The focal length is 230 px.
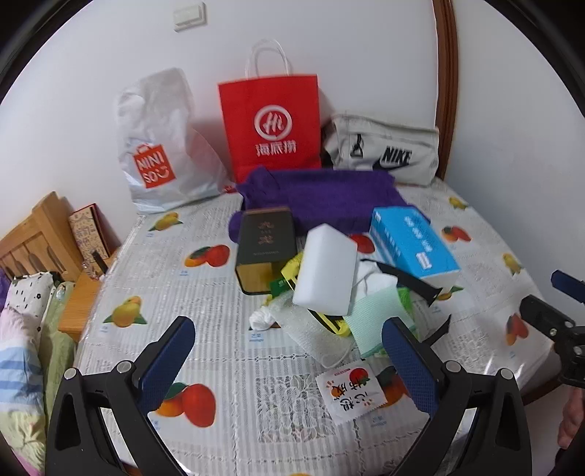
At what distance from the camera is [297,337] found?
25.1 cm

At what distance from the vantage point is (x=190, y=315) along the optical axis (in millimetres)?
286

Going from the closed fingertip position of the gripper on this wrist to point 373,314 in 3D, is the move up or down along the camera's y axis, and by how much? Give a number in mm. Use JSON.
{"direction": "down", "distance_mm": 29}

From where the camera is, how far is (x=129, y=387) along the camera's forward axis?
5.3cm

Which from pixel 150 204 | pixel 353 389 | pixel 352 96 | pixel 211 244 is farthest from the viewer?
pixel 352 96

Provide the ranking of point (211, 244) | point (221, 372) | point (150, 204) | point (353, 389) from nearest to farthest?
point (353, 389)
point (221, 372)
point (211, 244)
point (150, 204)

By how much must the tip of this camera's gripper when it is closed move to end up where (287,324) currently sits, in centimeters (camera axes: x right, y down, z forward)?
(-0.2, 4.6, 12.0)

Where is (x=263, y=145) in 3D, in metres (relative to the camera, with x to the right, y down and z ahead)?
(-0.061, -0.260, 0.494)

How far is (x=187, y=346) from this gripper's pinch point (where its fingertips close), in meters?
0.061

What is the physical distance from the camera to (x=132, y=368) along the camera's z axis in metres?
0.061

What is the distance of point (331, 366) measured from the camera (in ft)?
0.740

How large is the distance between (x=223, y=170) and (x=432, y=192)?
1.862ft

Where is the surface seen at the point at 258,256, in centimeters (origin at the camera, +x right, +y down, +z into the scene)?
(-3.7, 0.3, 27.4)

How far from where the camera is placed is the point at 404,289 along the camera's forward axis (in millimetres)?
239

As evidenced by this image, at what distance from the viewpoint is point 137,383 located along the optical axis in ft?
0.183

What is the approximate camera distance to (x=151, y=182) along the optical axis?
1.370ft

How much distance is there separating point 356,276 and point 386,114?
0.626 meters

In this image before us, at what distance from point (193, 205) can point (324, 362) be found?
1.467 ft

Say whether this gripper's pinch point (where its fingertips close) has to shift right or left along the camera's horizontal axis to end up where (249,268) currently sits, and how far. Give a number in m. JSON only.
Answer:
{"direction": "left", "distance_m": 0.048}

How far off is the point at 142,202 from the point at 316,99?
490 millimetres

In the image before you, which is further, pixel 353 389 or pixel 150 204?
pixel 150 204

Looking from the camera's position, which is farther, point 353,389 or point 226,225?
point 226,225

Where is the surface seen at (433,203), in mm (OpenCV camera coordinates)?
(366, -130, 473)

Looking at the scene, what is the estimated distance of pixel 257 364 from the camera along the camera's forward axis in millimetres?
233

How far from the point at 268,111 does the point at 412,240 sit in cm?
40.6

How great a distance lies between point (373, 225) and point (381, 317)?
19.5 centimetres

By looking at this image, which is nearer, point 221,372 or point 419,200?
point 221,372
